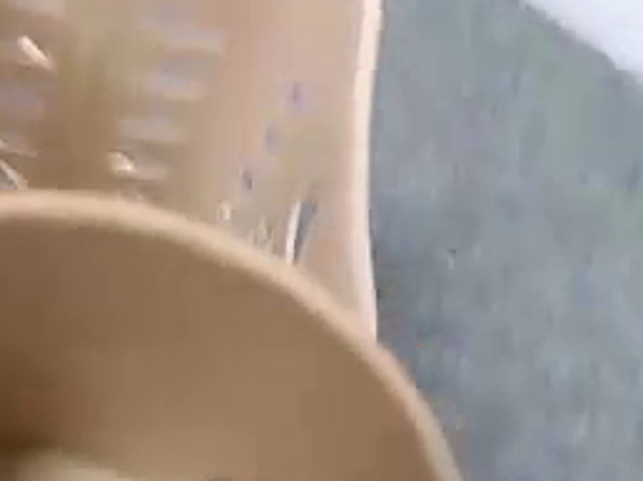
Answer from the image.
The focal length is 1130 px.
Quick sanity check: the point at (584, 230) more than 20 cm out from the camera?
Yes

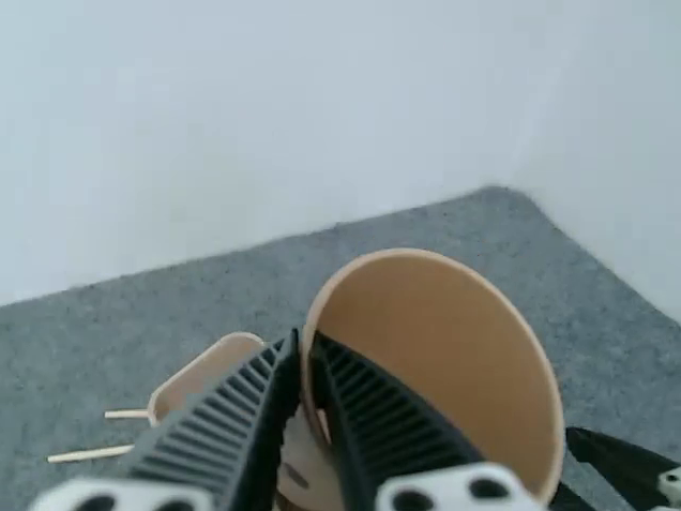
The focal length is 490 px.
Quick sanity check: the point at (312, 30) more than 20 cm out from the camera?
Yes

